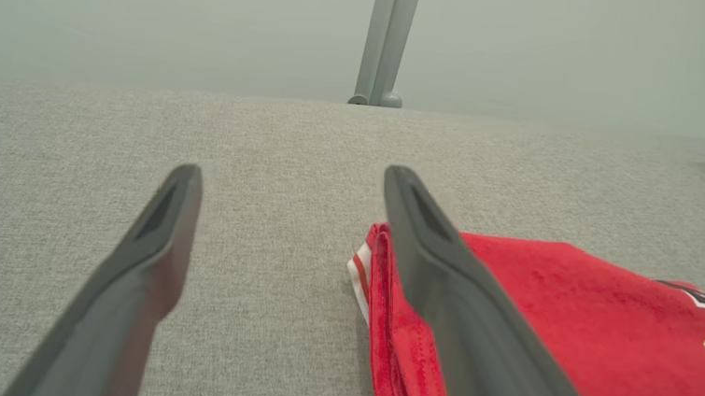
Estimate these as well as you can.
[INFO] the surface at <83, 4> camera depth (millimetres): 595
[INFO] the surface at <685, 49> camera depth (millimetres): 894
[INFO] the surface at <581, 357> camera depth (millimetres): 211
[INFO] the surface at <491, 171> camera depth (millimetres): 385
